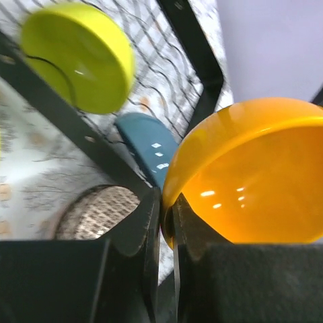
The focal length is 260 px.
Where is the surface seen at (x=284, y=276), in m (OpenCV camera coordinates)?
(0.015, 0.014, 0.031)

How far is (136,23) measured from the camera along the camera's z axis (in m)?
0.405

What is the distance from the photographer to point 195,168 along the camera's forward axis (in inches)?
4.33

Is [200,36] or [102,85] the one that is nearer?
[102,85]

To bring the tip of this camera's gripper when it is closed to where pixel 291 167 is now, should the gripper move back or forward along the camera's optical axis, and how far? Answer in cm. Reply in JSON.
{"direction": "forward", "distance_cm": 1.9}

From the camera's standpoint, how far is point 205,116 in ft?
1.492

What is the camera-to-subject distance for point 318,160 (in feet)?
0.505

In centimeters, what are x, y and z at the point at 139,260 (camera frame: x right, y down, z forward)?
(-0.5, 2.4, 6.3)

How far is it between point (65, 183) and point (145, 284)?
251 mm

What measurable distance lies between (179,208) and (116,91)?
7.42 inches

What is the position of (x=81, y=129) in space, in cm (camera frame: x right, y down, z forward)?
(-7.7, -3.0, 25.4)

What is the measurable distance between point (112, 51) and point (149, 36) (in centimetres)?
24.1

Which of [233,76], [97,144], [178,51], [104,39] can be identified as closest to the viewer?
[104,39]

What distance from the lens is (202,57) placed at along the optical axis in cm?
46.5

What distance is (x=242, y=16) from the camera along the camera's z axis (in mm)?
628

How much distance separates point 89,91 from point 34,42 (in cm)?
6.6

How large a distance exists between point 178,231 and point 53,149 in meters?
0.242

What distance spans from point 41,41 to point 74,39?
3.0 centimetres

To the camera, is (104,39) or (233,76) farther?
(233,76)

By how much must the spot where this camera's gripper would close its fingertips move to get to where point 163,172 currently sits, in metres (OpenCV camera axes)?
(-0.001, -0.009, 0.125)

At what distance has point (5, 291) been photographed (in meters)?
0.030

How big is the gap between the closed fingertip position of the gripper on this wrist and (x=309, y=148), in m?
0.090

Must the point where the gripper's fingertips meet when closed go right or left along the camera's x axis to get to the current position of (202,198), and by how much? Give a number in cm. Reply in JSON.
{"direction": "right", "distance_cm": 2.5}

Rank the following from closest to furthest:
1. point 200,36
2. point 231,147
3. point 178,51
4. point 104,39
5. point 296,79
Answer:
point 231,147 → point 104,39 → point 200,36 → point 178,51 → point 296,79

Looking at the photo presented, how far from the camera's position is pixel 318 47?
56.2 centimetres

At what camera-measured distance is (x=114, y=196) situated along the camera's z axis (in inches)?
10.44
